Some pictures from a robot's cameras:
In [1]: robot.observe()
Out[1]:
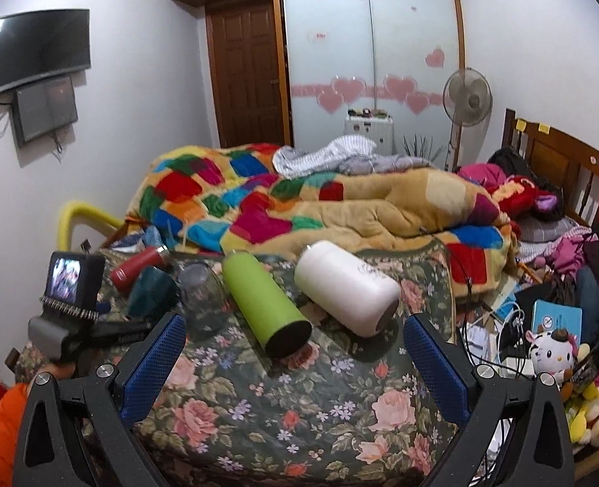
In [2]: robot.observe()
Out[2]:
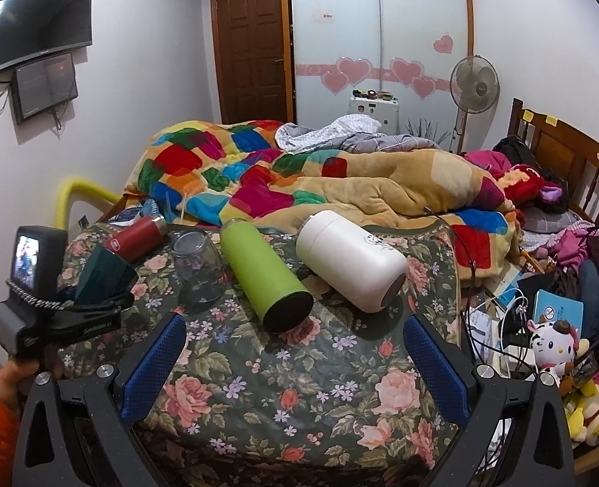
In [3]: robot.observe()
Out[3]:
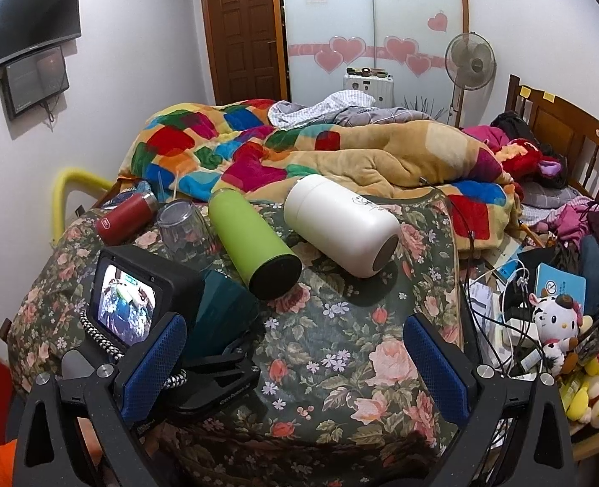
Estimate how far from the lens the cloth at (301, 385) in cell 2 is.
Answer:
That's 24.9cm.
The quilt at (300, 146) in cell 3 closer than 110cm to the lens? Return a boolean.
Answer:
True
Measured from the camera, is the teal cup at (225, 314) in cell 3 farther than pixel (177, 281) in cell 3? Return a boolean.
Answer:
True
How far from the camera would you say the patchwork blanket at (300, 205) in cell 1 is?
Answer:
About 79.0cm.
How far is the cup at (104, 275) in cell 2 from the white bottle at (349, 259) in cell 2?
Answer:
Approximately 27.9cm.
